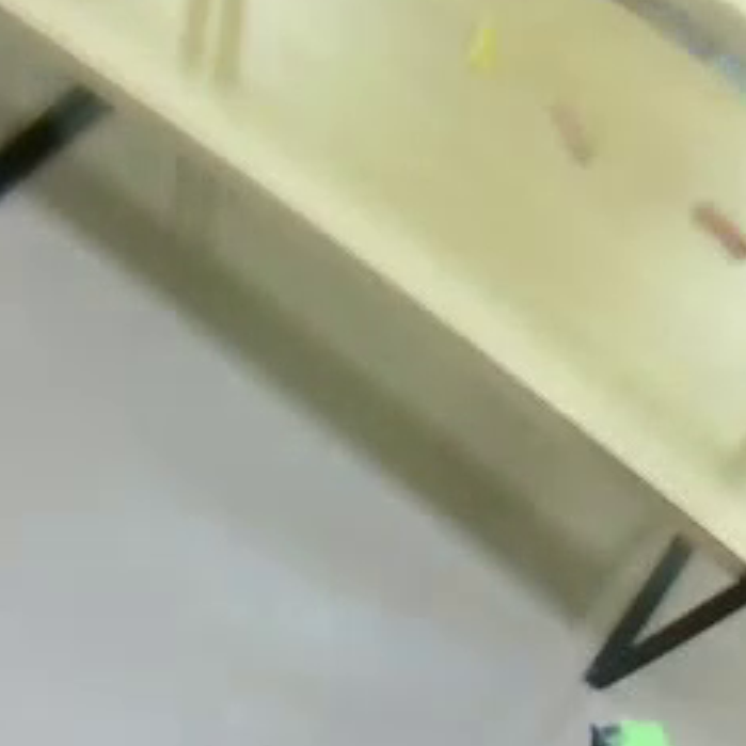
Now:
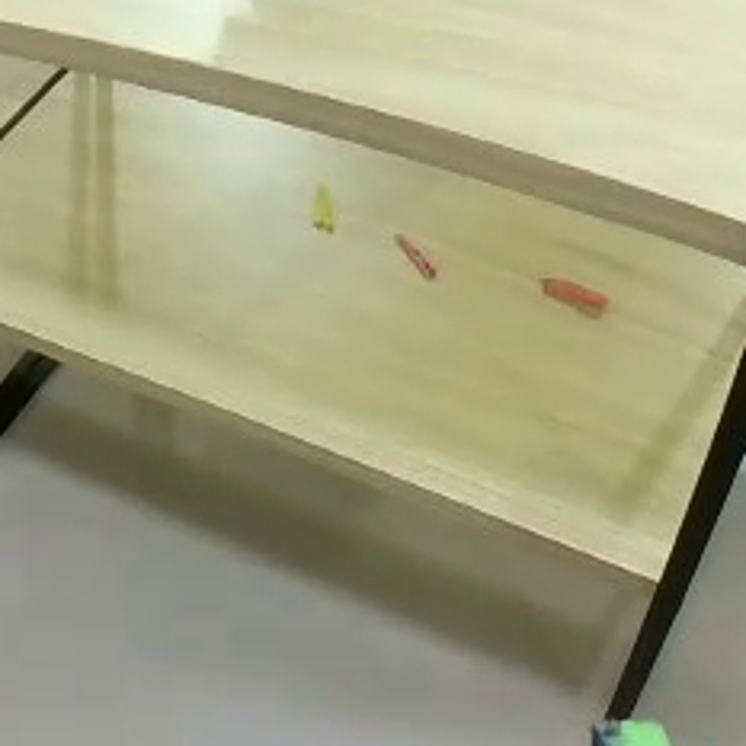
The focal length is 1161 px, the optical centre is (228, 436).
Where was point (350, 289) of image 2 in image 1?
[493, 147]
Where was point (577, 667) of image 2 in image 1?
[582, 593]
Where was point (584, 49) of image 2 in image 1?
out of view
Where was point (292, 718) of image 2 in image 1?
[282, 572]
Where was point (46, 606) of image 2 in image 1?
[36, 384]
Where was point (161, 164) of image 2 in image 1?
out of view
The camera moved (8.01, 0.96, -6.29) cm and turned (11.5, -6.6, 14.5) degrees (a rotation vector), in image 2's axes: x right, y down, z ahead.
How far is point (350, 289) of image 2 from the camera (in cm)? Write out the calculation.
In image 1: (493, 147)
Lens distortion: too large to triangulate
Depth by eye ≈ 50.4 cm
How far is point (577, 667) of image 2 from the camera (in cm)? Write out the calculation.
In image 1: (582, 593)
Lens distortion: too large to triangulate
Depth by eye ≈ 55.7 cm
